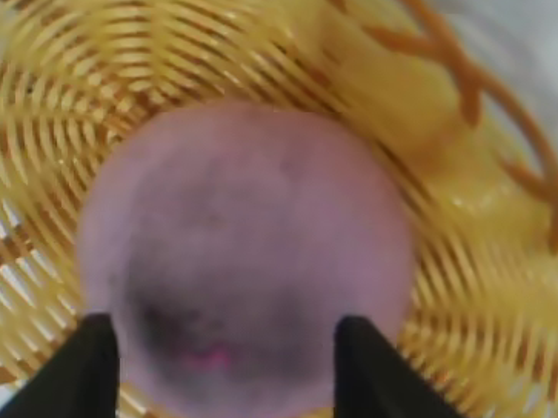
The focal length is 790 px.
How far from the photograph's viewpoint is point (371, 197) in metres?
0.154

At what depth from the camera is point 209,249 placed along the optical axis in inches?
5.66

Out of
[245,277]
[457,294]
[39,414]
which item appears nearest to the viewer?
[39,414]

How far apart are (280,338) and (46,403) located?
0.059 m

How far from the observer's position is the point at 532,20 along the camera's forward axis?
0.527 ft

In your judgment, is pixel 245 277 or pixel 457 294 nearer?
pixel 245 277

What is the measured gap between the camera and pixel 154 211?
147 mm

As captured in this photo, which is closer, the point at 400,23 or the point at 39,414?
the point at 39,414

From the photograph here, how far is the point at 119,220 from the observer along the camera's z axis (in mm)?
151

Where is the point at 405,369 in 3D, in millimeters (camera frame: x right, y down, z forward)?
(16, 21, 105)

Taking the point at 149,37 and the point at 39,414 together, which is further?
the point at 149,37

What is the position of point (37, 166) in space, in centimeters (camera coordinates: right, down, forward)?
(-5.5, -1.0, 17.8)

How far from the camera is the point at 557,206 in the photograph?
0.167 meters

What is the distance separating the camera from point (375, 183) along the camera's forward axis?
0.156m

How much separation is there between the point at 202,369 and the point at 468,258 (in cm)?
6.1

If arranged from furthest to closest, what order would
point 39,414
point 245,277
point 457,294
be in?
point 457,294 → point 245,277 → point 39,414

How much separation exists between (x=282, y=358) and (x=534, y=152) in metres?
0.069

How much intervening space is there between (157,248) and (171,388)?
0.026m

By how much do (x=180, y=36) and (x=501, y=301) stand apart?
0.087m

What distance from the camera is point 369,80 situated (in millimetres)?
160

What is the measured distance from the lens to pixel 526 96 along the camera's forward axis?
0.547 ft

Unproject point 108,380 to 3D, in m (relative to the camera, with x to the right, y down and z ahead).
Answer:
(-0.024, 0.024, 0.112)

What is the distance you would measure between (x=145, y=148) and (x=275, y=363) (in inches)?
1.90
